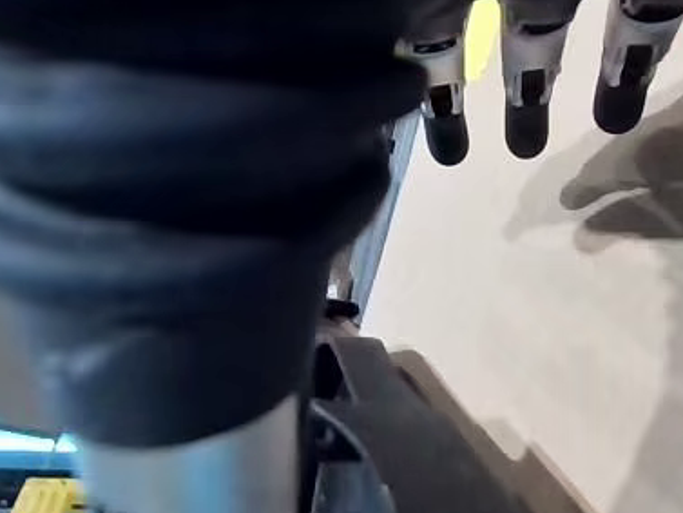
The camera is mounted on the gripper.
1. I need the actual distance from the spot at x=392, y=464 to the spot at x=531, y=196, not the on-screen one. I need it in centimeters. Format: JSON
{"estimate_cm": 12.2}
2. Length of the straight line joining the spot at x=660, y=455 and the spot at x=221, y=301? I need it in centimeters. Format: JSON
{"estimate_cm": 13.1}
3. The spot at x=480, y=481 to the spot at x=620, y=336, how far? I need it in centimeters. Format: JSON
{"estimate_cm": 6.1}
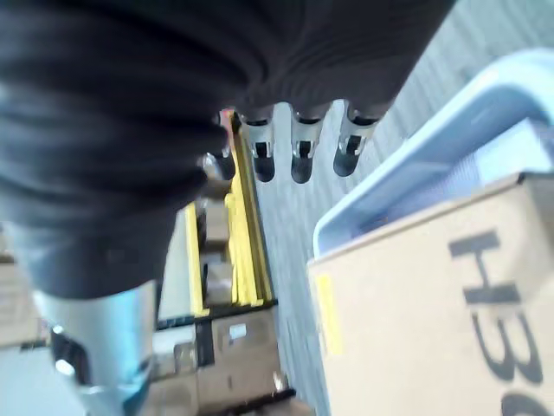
4. I need the actual distance from the spot at x=95, y=290 to the spot at x=159, y=232, not the on-screen one. I need it in centimeters. Format: JSON
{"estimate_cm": 2.6}
5. Length of the straight line joining the spot at x=361, y=29 and the spot at x=387, y=177? I need it in centimeters. Format: JSON
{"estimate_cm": 31.5}
6. The spot at x=347, y=16 to the spot at x=14, y=216, how far? I need it in centimeters. Format: JSON
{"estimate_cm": 8.6}
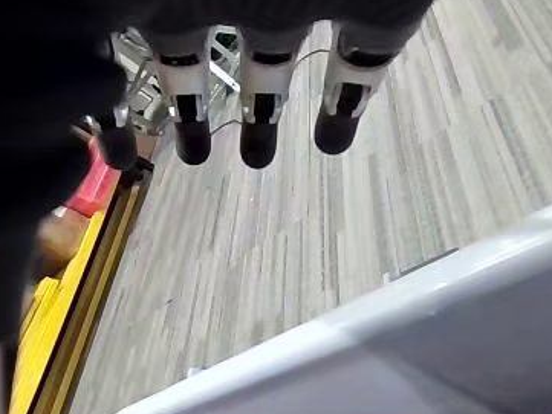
7. I need the actual distance from the spot at x=497, y=45 to the spot at x=523, y=29, not the on-screen one. I need it in centimeters. Format: JSON
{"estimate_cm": 4.1}
8. Length of the straight line joining the spot at x=340, y=405 and the spot at x=346, y=51? I need it in centimeters. Format: JSON
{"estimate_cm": 13.9}
9. The spot at x=355, y=384 to the spot at x=323, y=118, how far? I need it in centimeters. Format: JSON
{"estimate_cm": 10.0}
